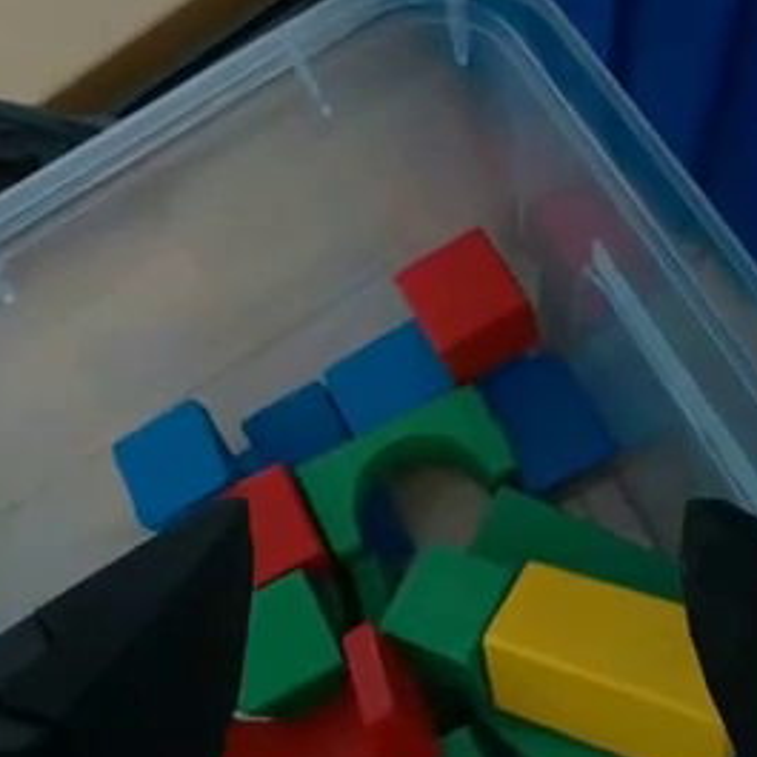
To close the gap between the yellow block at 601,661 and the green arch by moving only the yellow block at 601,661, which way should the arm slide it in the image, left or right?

left

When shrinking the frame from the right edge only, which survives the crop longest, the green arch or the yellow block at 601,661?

the green arch

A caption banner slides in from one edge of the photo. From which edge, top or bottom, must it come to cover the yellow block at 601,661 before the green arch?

bottom

